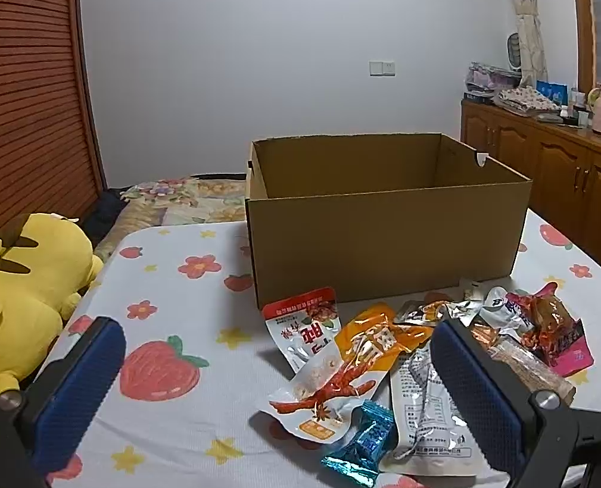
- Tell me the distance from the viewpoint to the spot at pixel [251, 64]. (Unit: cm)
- 196.3 cm
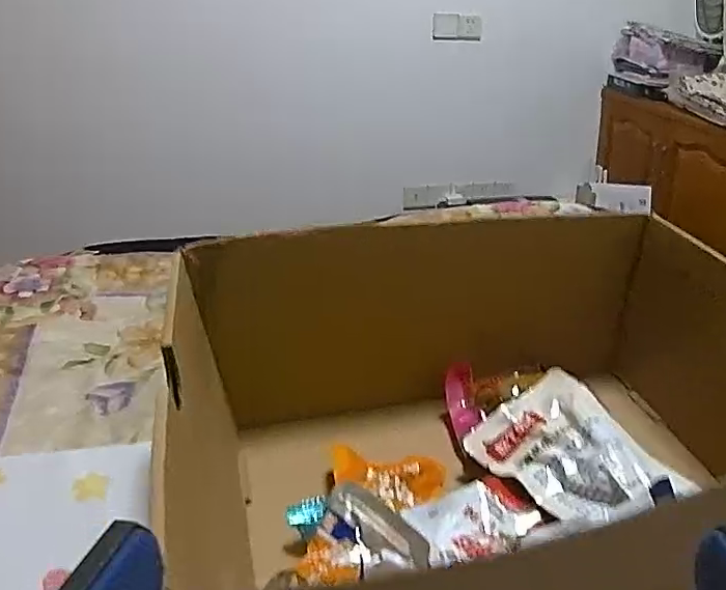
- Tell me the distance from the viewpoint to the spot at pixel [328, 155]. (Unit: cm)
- 210.0 cm
